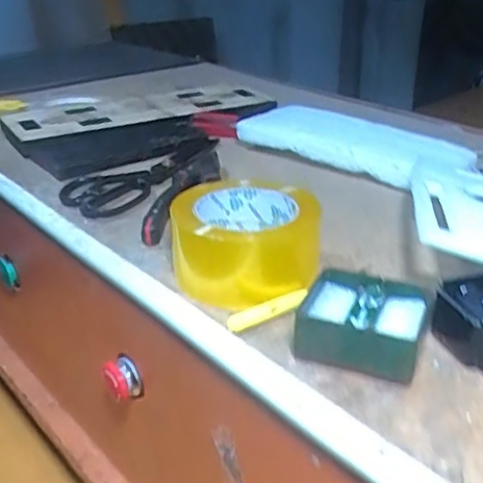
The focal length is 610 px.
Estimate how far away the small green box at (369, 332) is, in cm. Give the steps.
Edge pixels: (298, 308), (422, 337)
Real size ≈ 8.2 cm
Apparent size = √((422 − 298)² + (337 − 308)²) = 127 px
Distance from the camera = focal length × real size / apparent size = 610 × 8.2 / 127 = 39.4 cm
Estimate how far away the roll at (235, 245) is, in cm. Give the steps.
Edge pixels: (171, 245), (320, 245)
Real size ≈ 11.3 cm
Apparent size = 320 − 171 = 149 px
Distance from the camera = focal length × real size / apparent size = 610 × 11.3 / 149 = 46.3 cm
